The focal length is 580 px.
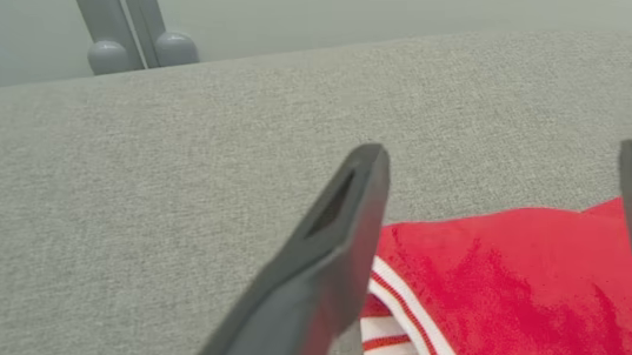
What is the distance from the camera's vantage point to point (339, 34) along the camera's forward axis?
72.4cm

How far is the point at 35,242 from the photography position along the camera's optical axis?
1.052 ft

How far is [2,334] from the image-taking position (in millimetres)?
283

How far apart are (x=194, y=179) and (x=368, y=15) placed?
17.21 inches

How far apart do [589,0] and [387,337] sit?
654 mm

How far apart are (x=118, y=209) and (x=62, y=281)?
45 millimetres

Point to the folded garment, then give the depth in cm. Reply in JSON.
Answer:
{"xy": [554, 327], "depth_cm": 20.7}

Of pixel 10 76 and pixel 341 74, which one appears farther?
pixel 10 76

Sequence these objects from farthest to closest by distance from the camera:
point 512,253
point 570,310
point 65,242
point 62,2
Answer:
1. point 62,2
2. point 65,242
3. point 512,253
4. point 570,310

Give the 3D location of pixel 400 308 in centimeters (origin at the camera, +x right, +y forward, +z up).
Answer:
(3.0, 21.4, -4.7)

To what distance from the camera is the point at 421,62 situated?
416 millimetres

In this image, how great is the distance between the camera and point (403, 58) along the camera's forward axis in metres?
0.424

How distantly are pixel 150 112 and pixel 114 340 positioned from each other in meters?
0.168

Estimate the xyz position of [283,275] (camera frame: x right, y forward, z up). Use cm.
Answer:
(-0.4, 8.5, -1.3)

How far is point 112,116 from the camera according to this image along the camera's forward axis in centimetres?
40.1

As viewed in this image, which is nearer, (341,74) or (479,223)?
(479,223)

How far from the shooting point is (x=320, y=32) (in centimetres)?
72.1

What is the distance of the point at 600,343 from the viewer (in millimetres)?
195
